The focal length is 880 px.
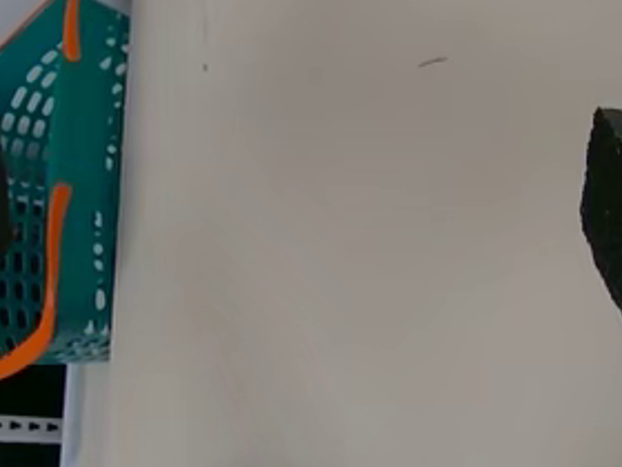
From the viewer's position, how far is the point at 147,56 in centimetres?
81.8

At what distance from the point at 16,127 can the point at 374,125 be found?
59.2 centimetres

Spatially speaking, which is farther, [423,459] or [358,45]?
[358,45]

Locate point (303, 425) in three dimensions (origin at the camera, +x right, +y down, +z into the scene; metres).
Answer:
(-0.004, 0.120, 0.567)

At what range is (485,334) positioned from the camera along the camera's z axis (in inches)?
18.59

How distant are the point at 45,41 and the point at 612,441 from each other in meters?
0.78

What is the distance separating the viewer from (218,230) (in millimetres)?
678

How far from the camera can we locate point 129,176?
802mm

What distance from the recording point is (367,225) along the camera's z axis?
0.56 meters

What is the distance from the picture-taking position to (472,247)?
48.9 centimetres

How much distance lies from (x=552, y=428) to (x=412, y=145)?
0.19 m

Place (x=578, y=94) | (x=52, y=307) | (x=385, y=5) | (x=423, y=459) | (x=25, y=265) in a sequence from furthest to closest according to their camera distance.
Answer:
(x=25, y=265) → (x=52, y=307) → (x=385, y=5) → (x=423, y=459) → (x=578, y=94)

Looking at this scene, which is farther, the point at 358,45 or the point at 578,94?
the point at 358,45

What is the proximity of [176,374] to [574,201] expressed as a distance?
361 mm

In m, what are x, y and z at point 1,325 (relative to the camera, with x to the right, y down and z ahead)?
(-0.291, 0.085, 0.844)

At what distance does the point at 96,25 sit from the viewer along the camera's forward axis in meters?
0.85

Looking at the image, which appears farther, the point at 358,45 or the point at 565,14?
the point at 358,45

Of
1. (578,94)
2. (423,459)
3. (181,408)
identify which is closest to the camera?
(578,94)

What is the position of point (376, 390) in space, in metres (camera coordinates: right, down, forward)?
(0.039, 0.091, 0.525)

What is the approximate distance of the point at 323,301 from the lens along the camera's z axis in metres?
0.57

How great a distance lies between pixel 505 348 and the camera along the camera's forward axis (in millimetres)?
462

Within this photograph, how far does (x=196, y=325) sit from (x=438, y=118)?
26.4 centimetres

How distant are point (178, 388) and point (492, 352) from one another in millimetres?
295
